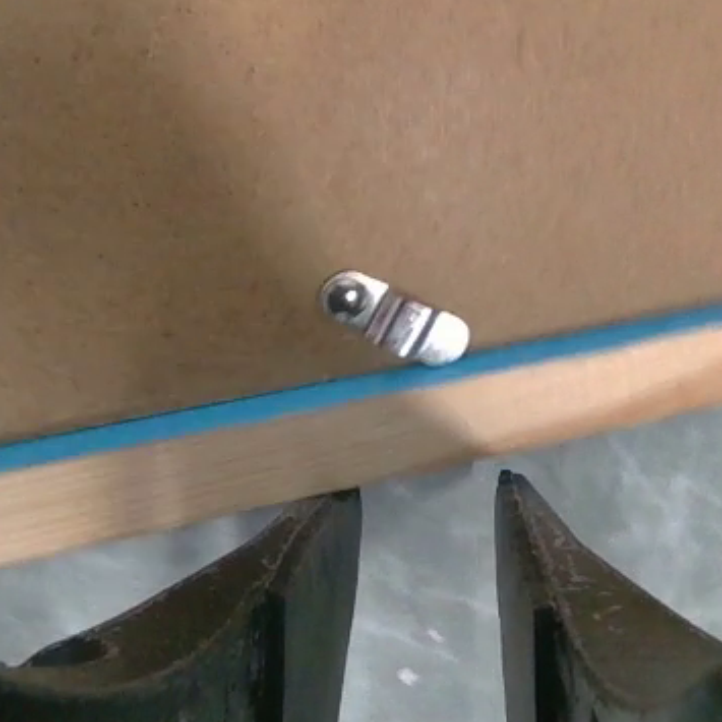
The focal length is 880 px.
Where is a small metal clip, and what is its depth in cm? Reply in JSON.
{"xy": [409, 328], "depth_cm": 14.1}
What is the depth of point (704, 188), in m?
0.149
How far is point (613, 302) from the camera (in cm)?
15.5
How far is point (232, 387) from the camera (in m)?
0.135
